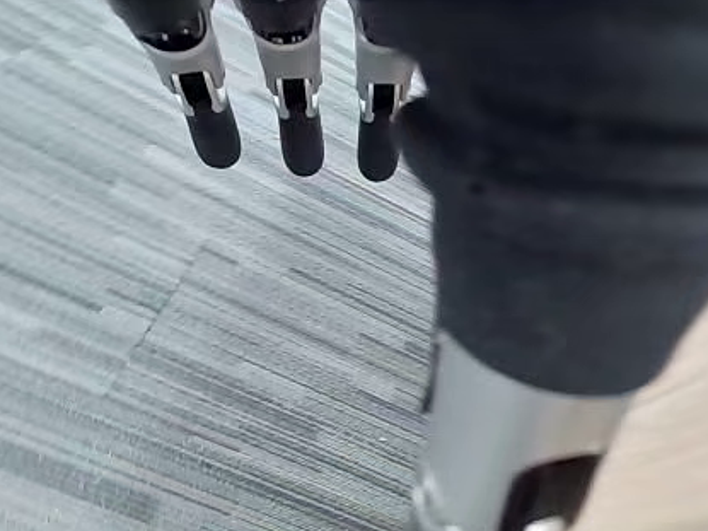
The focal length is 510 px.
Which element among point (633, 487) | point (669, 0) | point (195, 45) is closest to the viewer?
point (669, 0)

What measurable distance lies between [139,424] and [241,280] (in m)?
0.287

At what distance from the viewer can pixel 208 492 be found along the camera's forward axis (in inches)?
26.42

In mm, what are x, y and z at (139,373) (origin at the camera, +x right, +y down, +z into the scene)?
(-298, 149, 728)

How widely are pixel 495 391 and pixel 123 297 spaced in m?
0.810

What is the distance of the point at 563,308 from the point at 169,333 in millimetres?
788

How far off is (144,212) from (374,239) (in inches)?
17.56

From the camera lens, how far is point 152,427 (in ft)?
2.271

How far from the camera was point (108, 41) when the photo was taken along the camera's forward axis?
1133mm

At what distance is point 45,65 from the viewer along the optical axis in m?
1.018

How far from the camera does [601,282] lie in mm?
57

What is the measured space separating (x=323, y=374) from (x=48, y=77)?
770 millimetres

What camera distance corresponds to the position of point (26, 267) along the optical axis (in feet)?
2.485

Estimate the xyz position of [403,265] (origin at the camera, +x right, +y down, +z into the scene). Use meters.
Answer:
(0.104, -0.001, 1.072)

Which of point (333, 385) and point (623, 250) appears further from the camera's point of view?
point (333, 385)

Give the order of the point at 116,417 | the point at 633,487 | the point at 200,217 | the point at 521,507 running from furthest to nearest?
1. the point at 200,217
2. the point at 116,417
3. the point at 633,487
4. the point at 521,507

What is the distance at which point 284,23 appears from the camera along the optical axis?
0.445ft

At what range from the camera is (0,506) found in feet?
1.902

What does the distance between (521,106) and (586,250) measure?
0.66 inches

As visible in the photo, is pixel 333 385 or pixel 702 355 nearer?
pixel 702 355

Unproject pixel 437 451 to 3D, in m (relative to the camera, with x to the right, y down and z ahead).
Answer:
(0.012, 0.027, 0.074)

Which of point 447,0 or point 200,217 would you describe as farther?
point 200,217

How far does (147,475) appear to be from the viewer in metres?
0.655
